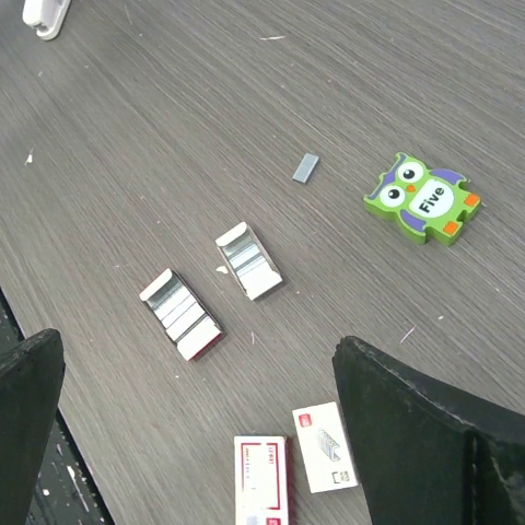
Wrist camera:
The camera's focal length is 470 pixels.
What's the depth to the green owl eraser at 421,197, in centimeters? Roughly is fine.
Approximately 35 cm

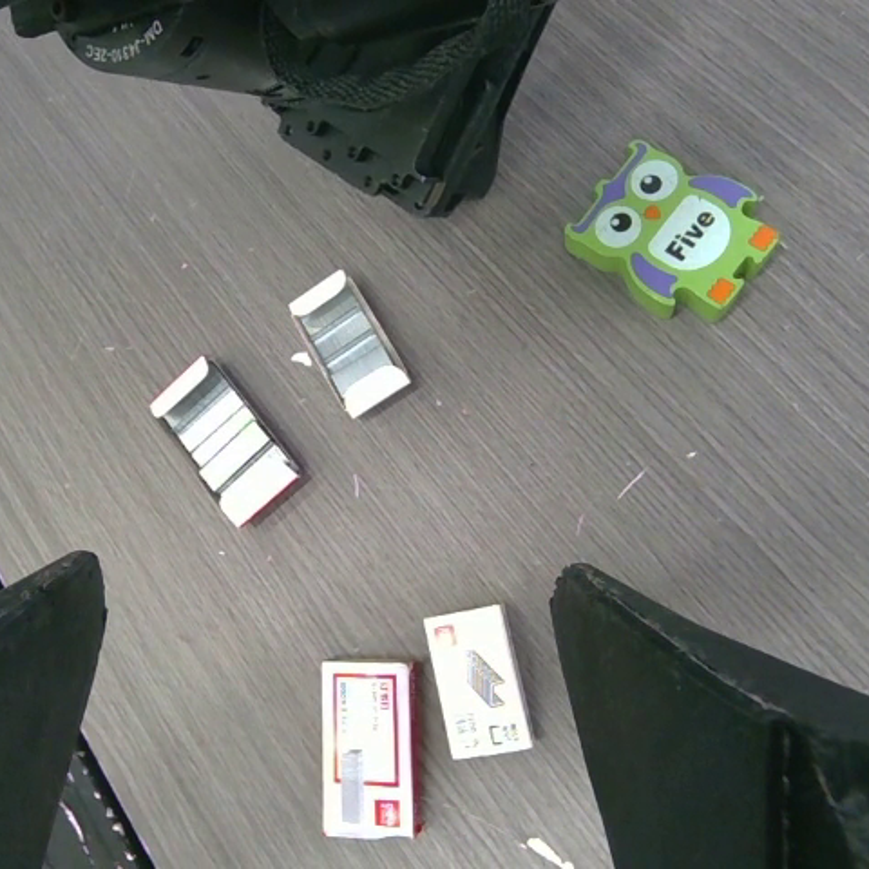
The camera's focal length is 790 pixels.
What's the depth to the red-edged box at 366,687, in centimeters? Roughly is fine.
Approximately 32 cm

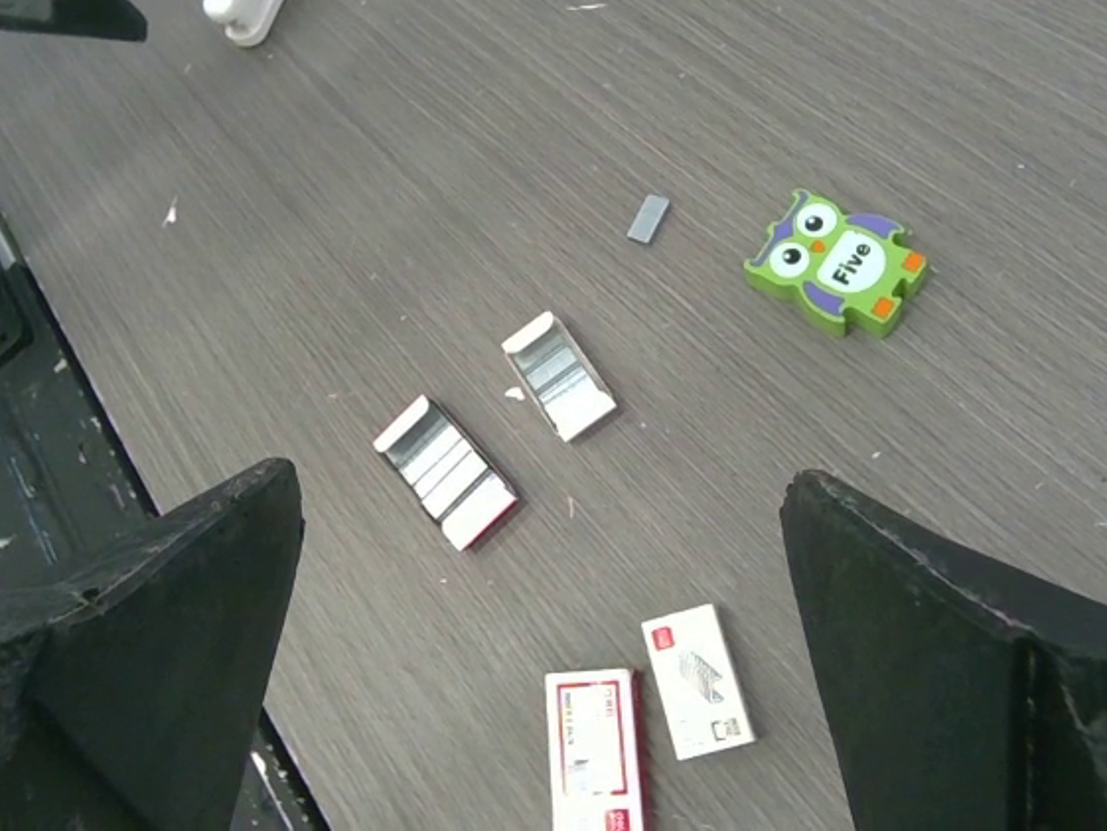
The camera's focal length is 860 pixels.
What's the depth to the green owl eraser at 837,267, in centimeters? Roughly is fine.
Approximately 38 cm

